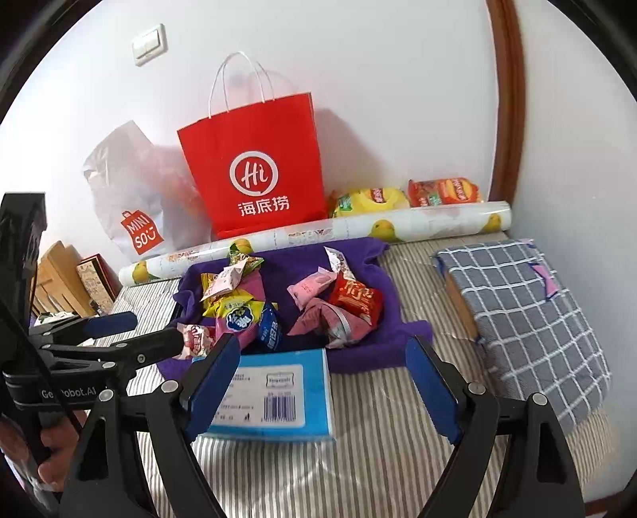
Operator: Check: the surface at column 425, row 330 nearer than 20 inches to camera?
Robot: yes
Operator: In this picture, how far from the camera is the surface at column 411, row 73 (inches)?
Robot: 14.4 inches
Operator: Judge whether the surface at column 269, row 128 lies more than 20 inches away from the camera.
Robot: no
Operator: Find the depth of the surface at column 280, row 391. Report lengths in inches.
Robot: 8.2 inches
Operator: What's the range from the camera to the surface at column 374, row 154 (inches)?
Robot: 19.4 inches
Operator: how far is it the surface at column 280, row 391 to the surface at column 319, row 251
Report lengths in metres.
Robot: 0.249 metres
